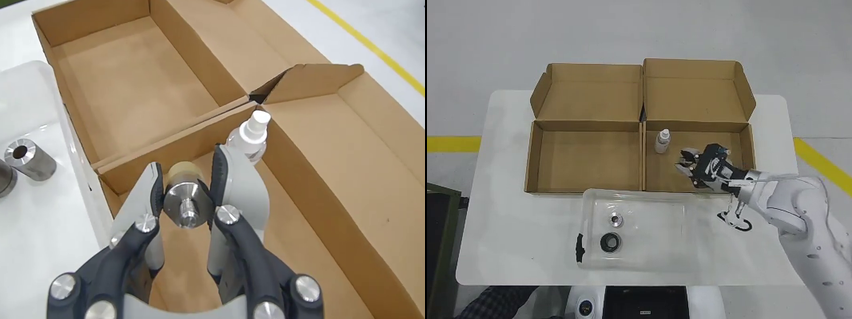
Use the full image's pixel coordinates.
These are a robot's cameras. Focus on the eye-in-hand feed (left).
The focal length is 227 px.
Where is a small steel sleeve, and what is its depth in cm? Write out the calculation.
Position in the image: (31, 157)
Endpoints: (22, 172), (39, 147)
Apparent span = √((39 − 22)² + (172 − 147)²) = 30 px
Actual span ≈ 3.8 cm
Depth = focal length × actual span / apparent span = 227 × 3.8 / 30 = 28.8 cm
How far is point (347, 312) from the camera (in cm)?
24.7
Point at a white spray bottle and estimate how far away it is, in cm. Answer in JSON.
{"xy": [251, 138], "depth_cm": 20.1}
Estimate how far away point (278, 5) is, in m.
1.60
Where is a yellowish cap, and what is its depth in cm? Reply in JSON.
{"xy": [184, 194], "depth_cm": 10.6}
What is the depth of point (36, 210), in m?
0.29
